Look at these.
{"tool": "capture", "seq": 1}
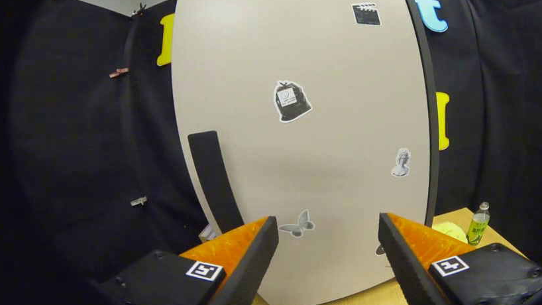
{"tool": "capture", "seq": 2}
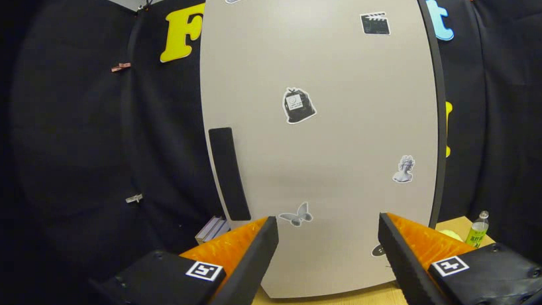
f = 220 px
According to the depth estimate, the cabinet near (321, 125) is 26.4 cm from the camera.
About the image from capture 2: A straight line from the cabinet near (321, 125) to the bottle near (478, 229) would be 62.6 cm long.
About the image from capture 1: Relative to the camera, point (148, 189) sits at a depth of 84.8 cm.
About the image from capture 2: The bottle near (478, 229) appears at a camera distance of 38.1 cm.
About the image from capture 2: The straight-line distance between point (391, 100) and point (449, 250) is 23.1 cm.
